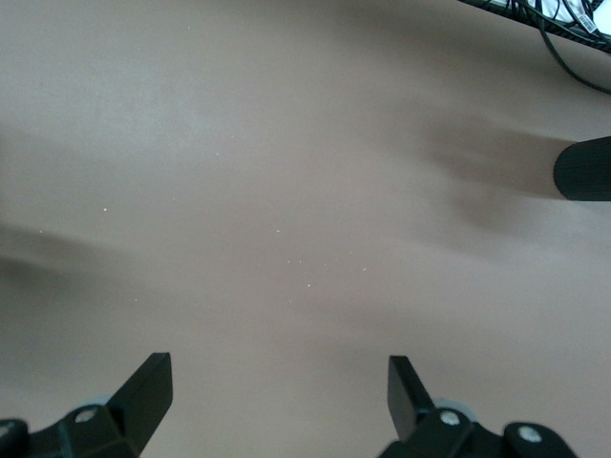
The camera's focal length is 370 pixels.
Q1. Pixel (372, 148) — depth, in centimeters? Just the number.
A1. 57.7

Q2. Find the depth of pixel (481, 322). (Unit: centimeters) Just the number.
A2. 61.3

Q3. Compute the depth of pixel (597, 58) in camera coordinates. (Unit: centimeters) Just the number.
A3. 58.4

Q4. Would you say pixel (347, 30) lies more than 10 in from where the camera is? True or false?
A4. True

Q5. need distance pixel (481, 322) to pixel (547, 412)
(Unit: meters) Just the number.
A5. 0.207

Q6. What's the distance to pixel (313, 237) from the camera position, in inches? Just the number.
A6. 23.0

